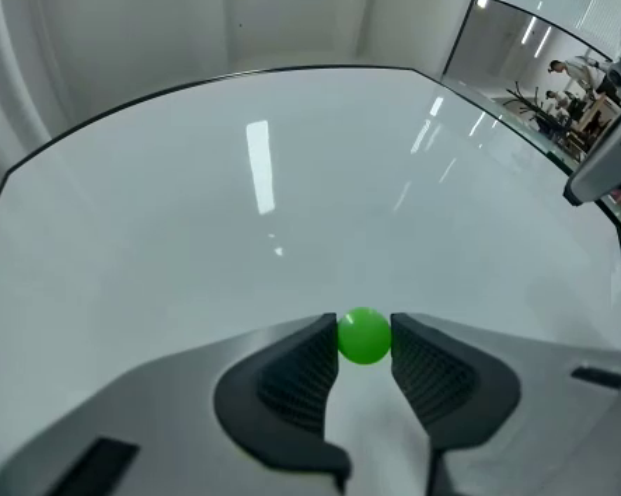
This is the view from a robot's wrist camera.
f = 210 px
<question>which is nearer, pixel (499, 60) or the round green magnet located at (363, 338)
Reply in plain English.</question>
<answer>Of pixel (499, 60) and the round green magnet located at (363, 338), the lower depth value goes to the round green magnet located at (363, 338).</answer>
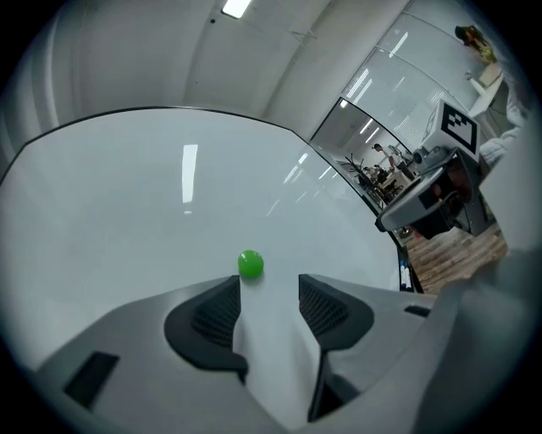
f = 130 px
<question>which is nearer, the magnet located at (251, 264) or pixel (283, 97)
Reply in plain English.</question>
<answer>Of the magnet located at (251, 264) and pixel (283, 97), the lower depth value goes to the magnet located at (251, 264).</answer>
